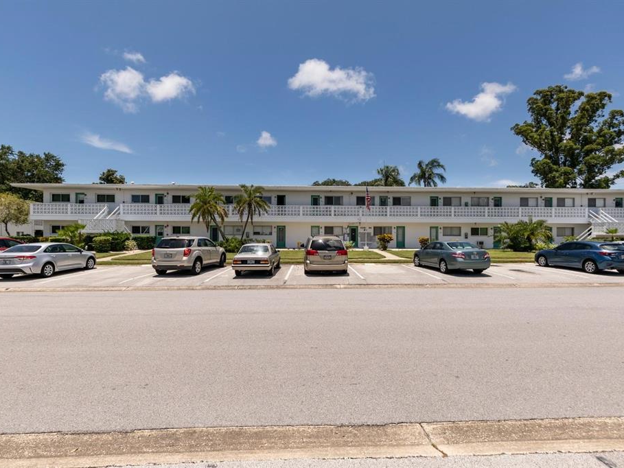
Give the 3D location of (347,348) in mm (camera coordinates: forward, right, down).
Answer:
(5252, 601, 1917)

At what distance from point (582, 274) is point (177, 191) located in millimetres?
33093

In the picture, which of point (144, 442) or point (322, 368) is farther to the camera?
point (322, 368)

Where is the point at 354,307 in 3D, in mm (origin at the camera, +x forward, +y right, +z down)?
(8326, 1135, 1965)

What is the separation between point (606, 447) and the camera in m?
2.77

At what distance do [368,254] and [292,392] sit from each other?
19.5 metres

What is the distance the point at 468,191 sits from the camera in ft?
105

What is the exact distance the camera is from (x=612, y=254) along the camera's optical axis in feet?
46.8

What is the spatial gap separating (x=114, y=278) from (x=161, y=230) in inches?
769

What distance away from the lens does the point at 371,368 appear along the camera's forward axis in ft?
14.6

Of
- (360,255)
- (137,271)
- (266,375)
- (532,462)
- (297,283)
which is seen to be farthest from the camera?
(360,255)

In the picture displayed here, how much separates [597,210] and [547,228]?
6128mm

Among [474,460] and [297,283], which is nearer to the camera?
[474,460]

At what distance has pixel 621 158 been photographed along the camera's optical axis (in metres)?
39.0

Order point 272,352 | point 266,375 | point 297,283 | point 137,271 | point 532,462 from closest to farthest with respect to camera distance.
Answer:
point 532,462 < point 266,375 < point 272,352 < point 297,283 < point 137,271

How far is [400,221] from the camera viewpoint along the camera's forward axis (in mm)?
31153

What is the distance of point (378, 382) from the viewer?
13.3 feet

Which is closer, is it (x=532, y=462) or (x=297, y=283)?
(x=532, y=462)

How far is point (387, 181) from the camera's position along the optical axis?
44058 mm

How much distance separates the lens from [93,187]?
32.6 metres

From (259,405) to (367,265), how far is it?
1537cm

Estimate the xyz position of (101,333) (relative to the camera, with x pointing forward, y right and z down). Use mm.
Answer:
(6235, -4068, 1927)

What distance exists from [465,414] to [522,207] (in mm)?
34175
